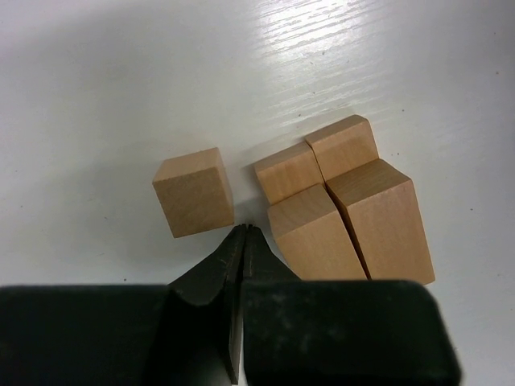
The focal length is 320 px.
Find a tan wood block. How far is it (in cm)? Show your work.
Location: (311, 237)
Endpoints: (284, 257), (345, 229)
Size in pixels = √((345 − 284)² + (257 − 229)²) = 67 px
Physical size ≈ 2.4 cm
Distance from the camera = focal length × physical size ÷ size in pixels = 320 × 2.4 ÷ 67 = 11.5 cm
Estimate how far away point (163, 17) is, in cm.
11.2
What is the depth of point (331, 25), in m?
0.119
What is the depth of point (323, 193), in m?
0.122
